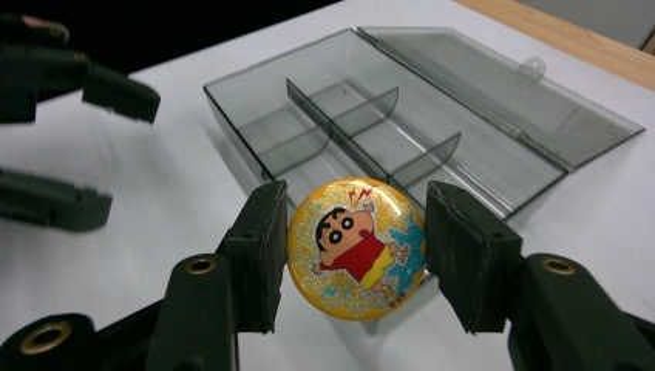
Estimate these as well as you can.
What distance is the yellow cartoon badge at pixel (356, 249) from the camera at?
=> 8.6cm
Between the yellow cartoon badge at pixel (356, 249) and point (382, 206), how far is it?
=> 1.4cm
Which object has the greater depth, point (107, 240) or point (366, 70)?
=> point (366, 70)
So is point (20, 217) further from the camera than 8cm, would you say? Reply YES or NO.
=> YES
